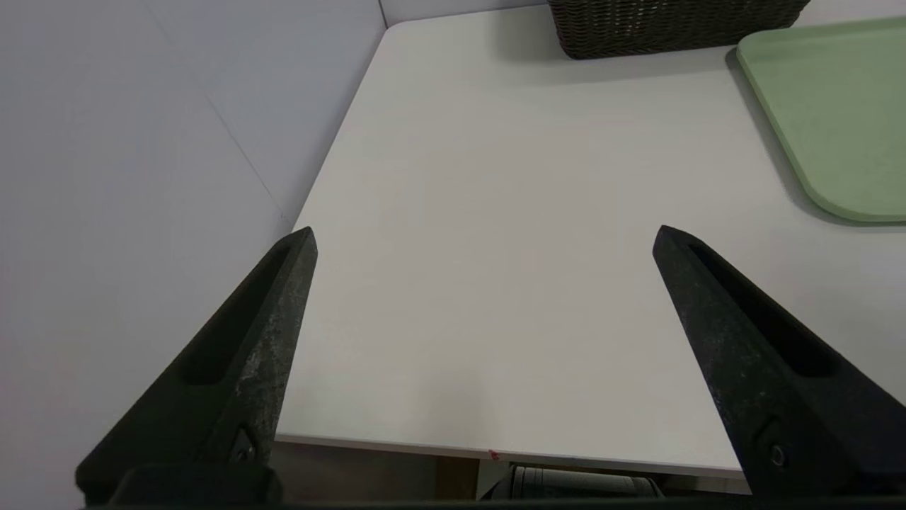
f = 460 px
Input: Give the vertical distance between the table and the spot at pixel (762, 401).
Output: about 20.0 centimetres
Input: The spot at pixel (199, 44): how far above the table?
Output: about 16.0 centimetres
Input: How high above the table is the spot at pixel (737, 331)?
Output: about 20.2 centimetres
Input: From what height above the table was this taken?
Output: about 28.6 centimetres
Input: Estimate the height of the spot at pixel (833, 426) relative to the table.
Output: about 21.1 centimetres
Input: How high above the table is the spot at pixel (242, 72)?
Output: about 12.2 centimetres
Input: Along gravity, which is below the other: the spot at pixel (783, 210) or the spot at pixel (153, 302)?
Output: the spot at pixel (783, 210)
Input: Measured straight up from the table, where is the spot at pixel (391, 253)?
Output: about 0.0 centimetres
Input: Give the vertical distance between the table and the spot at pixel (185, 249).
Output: about 7.4 centimetres
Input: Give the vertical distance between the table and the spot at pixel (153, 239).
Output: about 10.0 centimetres
